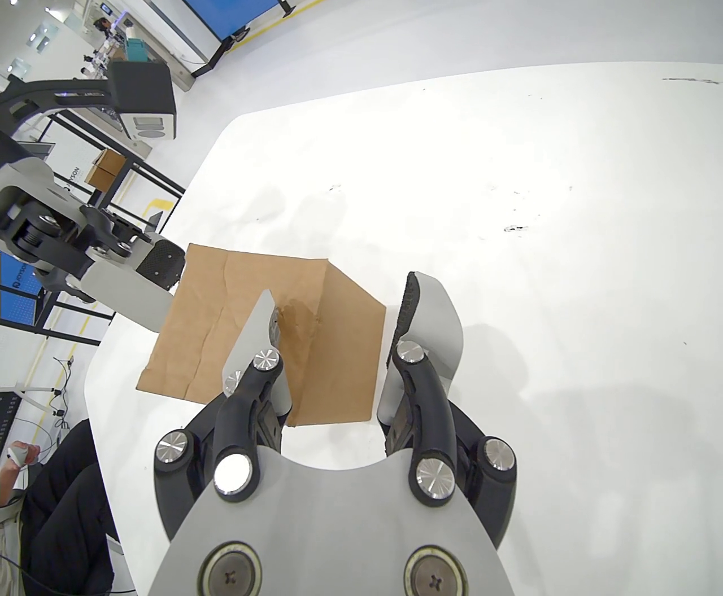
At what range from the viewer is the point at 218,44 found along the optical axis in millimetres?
3137

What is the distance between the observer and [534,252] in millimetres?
161

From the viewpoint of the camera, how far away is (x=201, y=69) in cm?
323.4

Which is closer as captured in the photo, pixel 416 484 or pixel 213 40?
pixel 416 484

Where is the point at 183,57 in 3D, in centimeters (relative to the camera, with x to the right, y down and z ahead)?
(-196.0, -280.3, 309.0)

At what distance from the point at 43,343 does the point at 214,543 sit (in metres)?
4.492

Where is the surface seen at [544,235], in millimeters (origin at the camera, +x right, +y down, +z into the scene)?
(122, -34, 161)

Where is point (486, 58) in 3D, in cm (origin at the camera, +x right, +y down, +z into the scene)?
(63.3, -104.4, 113.6)

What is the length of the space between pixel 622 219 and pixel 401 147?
0.180 metres

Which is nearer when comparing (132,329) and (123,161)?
(132,329)

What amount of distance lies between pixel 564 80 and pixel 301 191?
0.257 metres

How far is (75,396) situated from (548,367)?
10.548 feet

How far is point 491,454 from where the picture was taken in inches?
2.63

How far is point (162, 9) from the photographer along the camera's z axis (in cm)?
266.1

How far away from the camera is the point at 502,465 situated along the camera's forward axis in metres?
0.065

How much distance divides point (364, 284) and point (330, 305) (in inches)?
3.38

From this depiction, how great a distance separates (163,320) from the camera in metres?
0.142

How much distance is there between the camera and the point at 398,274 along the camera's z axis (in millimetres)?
209

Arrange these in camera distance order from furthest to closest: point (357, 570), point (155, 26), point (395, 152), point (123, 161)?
point (155, 26)
point (123, 161)
point (395, 152)
point (357, 570)

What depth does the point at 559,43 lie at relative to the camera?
0.962 metres

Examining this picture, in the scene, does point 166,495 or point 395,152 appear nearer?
point 166,495

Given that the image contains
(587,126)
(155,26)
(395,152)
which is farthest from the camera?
(155,26)

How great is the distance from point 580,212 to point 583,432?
12.3 cm
